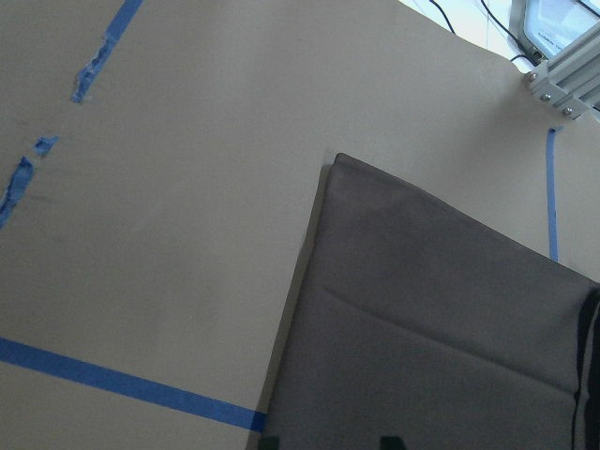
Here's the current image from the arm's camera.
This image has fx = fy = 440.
depth from camera for the spot at (x=114, y=80)
Use centimetres.
=> About 28.3 cm
How much more depth does the spot at (x=403, y=42) have than the spot at (x=394, y=286), in centimetres?
=> About 10.5 cm
How far apart are the spot at (x=387, y=104) and the spot at (x=114, y=80) in real space, point to point, in centimetres?
=> About 21.7 cm
From where the camera sits, does the spot at (x=544, y=357) lie nearer than the spot at (x=266, y=351)?
=> No
What distance is the spot at (x=458, y=106) from the camera at, in centimetres?
=> About 41.4 cm
